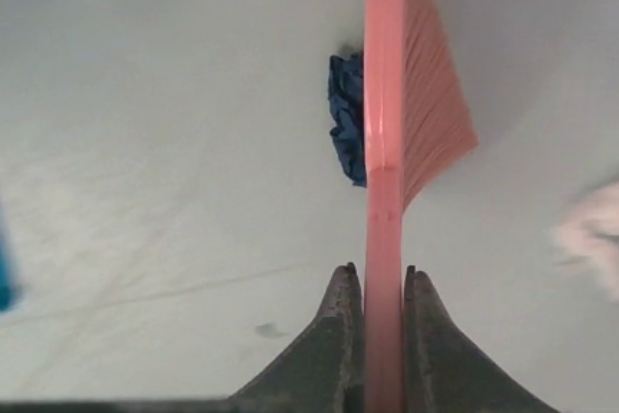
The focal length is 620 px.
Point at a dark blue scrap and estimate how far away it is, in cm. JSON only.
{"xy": [344, 66], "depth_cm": 24.6}
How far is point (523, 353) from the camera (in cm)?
31.0
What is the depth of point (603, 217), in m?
0.29
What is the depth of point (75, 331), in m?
0.28
